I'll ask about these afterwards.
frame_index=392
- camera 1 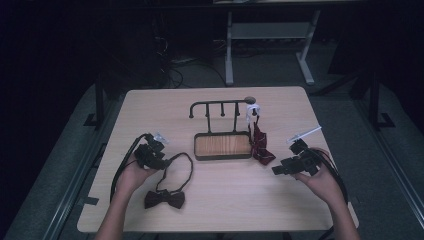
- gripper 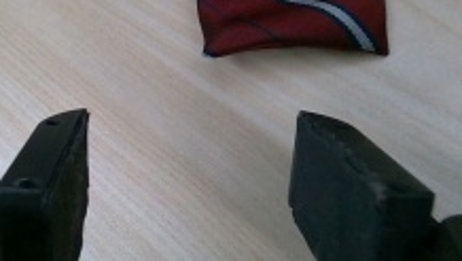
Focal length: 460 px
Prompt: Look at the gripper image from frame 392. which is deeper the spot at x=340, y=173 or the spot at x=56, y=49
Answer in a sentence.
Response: It's the spot at x=56, y=49.

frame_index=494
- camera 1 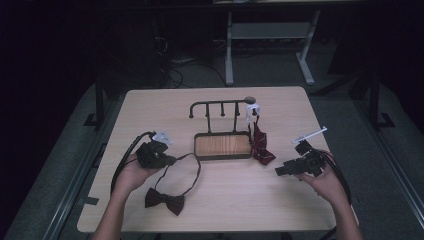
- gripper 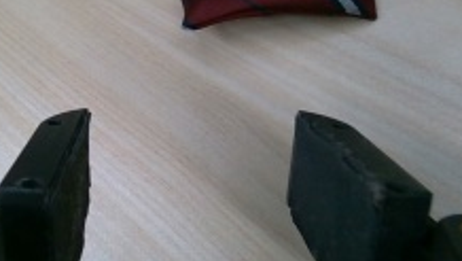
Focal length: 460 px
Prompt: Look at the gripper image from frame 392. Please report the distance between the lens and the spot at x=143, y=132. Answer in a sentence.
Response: It's 16.4 cm away.

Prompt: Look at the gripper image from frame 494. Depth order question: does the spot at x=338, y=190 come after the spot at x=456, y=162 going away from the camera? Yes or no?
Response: No

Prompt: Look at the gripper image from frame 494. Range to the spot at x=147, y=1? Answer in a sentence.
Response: It's 16.8 cm away.

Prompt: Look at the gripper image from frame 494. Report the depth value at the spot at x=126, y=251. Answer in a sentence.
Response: Its depth is about 15.2 cm.

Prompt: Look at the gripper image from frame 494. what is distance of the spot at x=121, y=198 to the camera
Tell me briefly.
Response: Estimated at 15.5 cm.

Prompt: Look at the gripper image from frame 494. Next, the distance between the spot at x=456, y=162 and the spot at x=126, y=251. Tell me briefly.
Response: About 10.2 cm.

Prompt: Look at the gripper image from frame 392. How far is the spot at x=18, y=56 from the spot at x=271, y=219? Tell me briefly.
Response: About 11.7 cm.

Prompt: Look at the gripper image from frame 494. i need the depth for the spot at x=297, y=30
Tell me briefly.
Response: 15.6 cm.

